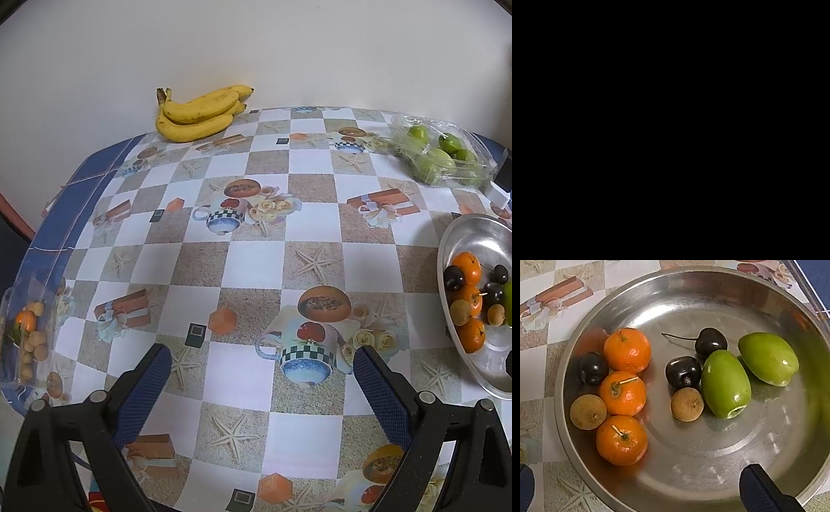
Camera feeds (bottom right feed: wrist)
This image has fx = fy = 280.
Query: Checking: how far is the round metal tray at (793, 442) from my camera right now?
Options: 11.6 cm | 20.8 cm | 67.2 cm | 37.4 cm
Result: 20.8 cm
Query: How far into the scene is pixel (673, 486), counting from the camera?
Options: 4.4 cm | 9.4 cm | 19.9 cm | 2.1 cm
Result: 19.9 cm
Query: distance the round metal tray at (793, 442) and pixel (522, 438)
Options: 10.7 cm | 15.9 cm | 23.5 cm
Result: 23.5 cm
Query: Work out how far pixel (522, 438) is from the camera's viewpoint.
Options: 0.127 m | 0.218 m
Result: 0.218 m
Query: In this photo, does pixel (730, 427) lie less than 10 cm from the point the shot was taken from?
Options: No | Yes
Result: No
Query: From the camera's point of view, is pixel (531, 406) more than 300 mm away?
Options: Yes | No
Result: No
